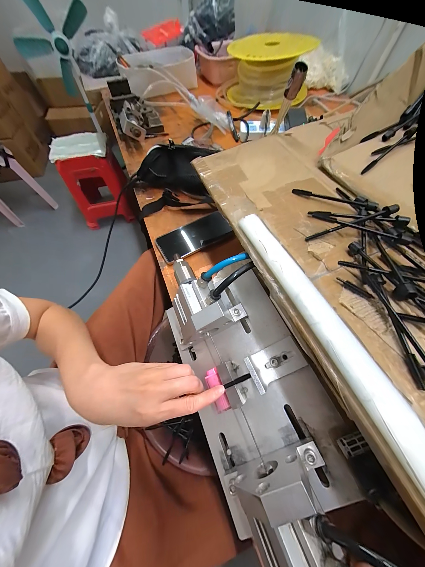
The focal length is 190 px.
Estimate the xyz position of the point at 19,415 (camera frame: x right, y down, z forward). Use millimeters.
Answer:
(-205, 140, 199)

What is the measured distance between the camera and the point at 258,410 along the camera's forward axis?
0.752 ft

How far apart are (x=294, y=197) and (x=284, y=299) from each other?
160 mm

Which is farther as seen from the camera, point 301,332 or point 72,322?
point 72,322

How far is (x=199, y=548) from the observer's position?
11.33 inches

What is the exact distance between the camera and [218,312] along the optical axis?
0.699 ft

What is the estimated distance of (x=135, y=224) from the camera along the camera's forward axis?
5.084 feet

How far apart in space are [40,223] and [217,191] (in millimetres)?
2137

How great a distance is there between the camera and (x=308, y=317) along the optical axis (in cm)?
16.5

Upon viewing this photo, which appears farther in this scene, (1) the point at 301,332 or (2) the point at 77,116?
(2) the point at 77,116

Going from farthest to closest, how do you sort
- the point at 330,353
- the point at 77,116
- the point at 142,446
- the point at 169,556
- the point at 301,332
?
the point at 77,116
the point at 142,446
the point at 169,556
the point at 301,332
the point at 330,353

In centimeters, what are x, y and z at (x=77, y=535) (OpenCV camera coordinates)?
(-17.4, 32.3, 24.0)

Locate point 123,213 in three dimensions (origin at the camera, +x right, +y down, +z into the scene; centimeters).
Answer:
(-69.9, -55.1, 147.2)

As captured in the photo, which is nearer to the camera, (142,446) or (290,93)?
(290,93)

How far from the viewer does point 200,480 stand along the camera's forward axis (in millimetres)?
353

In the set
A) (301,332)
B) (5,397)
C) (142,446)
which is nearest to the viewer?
(301,332)

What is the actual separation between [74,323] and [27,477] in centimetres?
18.4

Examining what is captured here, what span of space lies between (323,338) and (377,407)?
53mm

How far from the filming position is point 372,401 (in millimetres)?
133

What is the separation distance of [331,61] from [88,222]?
1651 millimetres

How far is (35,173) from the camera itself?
177.0cm

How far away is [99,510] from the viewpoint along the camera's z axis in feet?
0.874

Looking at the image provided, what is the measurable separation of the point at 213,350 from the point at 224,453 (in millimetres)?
119
